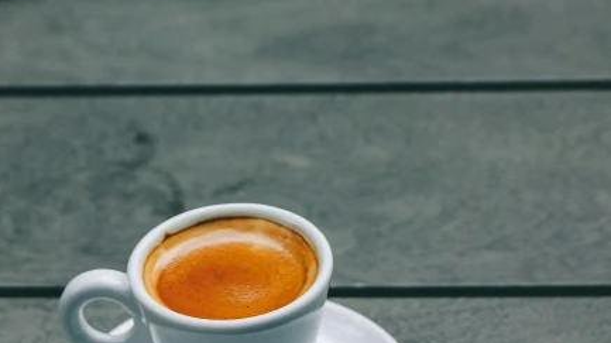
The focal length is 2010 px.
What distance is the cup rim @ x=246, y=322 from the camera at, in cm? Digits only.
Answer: 62
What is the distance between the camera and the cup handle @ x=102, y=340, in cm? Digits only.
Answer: 65
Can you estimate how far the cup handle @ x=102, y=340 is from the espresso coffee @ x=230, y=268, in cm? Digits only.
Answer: 5
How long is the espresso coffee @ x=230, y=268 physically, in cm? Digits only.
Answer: 6
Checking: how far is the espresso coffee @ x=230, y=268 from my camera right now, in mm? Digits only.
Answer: 656
